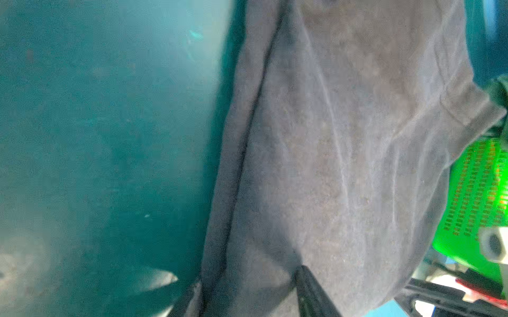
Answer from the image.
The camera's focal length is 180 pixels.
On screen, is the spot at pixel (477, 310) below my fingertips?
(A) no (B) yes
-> B
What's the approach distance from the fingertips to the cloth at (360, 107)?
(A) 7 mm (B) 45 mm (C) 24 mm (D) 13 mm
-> B
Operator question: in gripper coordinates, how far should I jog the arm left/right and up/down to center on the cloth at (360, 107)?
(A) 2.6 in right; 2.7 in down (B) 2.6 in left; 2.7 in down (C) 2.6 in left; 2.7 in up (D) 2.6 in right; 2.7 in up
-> D
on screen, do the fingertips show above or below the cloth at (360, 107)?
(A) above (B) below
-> B
